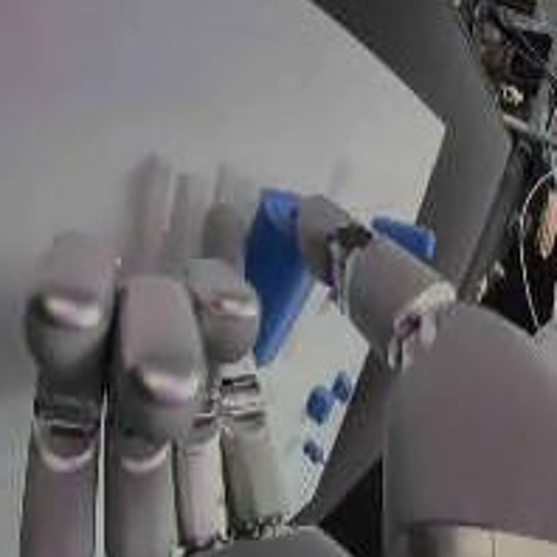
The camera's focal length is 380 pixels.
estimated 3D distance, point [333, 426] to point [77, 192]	13.6 inches
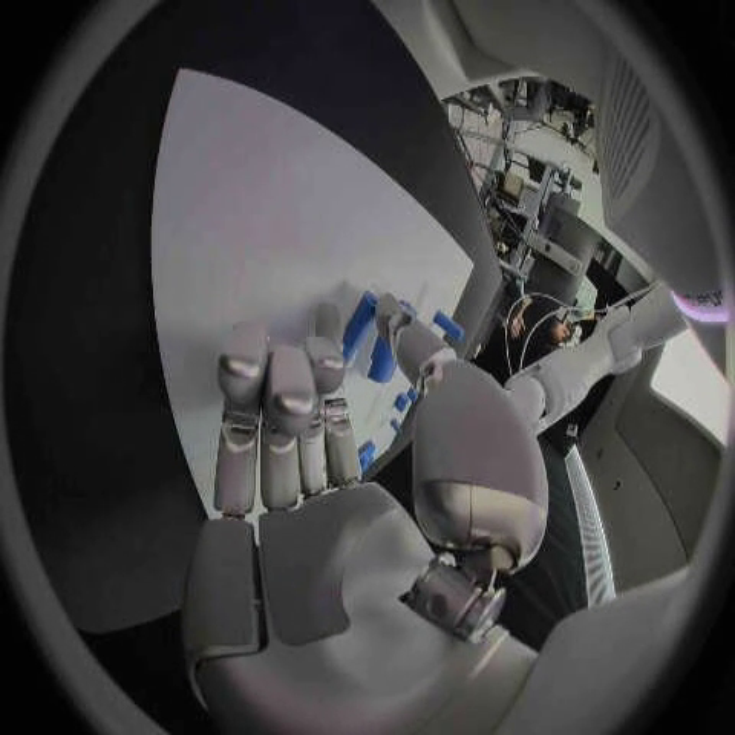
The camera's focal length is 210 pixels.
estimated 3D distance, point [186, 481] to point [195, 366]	3.5 inches
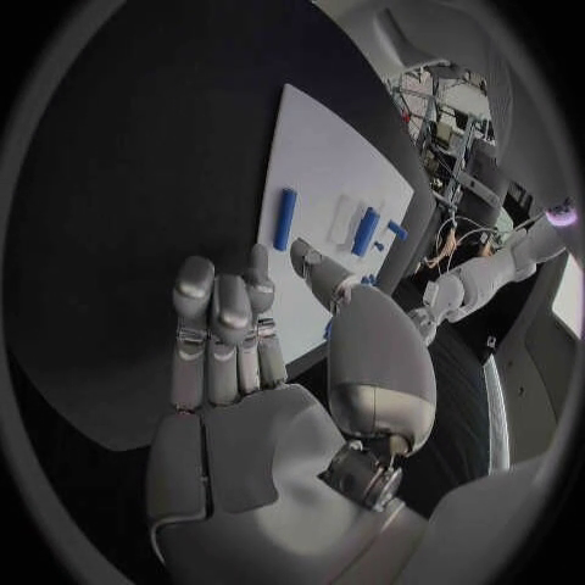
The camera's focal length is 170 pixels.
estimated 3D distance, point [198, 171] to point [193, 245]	2.1 inches
